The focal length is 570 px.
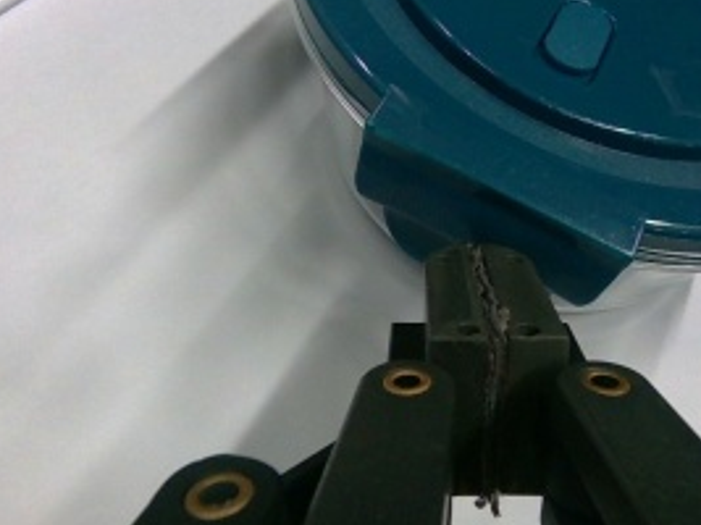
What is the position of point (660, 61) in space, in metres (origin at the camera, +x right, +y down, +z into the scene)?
(0.059, -0.038, 0.102)

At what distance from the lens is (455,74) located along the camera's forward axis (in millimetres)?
99

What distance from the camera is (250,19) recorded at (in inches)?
8.06

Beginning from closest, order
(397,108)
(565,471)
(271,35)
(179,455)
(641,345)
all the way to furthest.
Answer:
(565,471) → (397,108) → (179,455) → (641,345) → (271,35)

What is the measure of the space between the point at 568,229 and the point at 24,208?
139mm

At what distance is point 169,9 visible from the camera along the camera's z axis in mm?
203

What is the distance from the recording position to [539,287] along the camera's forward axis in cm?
8.2

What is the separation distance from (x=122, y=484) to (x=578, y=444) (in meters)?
0.10

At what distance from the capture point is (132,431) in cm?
13.4

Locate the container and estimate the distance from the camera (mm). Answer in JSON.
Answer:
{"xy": [613, 90], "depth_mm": 96}

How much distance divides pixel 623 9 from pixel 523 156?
47mm

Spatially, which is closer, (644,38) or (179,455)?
(644,38)

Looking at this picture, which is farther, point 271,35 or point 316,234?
point 271,35

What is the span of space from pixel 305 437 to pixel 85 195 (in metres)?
0.09

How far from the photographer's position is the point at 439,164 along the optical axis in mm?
90

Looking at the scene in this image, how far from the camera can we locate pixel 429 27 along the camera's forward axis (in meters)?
0.10

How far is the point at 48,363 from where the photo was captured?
0.459 feet

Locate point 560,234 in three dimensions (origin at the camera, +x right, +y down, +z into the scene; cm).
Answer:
(3.4, -0.4, 8.9)
